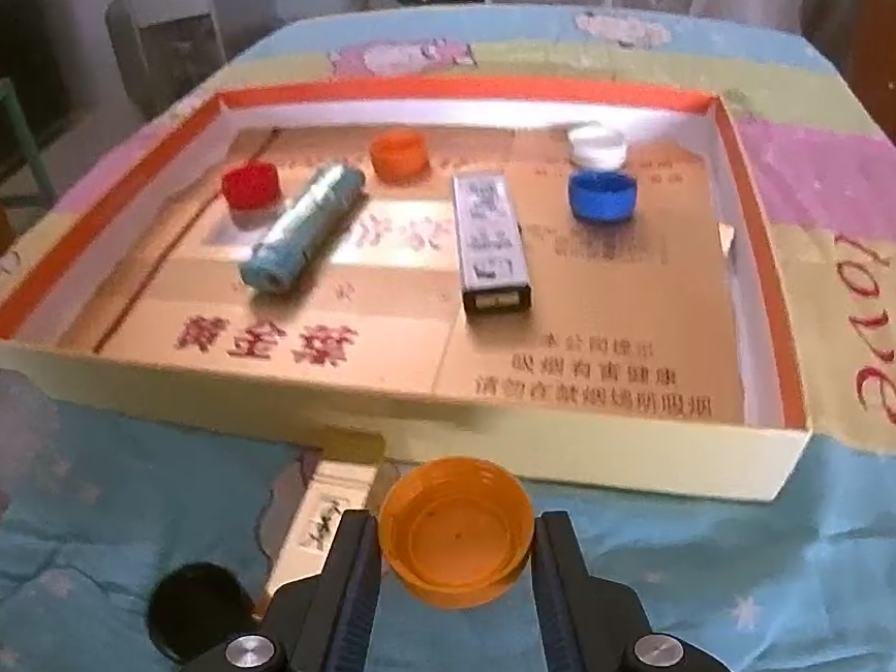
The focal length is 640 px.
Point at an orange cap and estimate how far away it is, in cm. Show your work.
Pixel: (458, 531)
Edge pixels: (456, 457), (456, 609)
Size in pixels = 609 − 457 = 152 px
Real size ≈ 3.1 cm
Distance = focal length × real size / size in pixels = 640 × 3.1 / 152 = 13.1 cm
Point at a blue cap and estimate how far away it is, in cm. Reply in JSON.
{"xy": [601, 195], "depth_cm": 25.2}
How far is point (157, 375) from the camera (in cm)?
18.7
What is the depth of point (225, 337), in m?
0.238
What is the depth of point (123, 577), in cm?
16.8
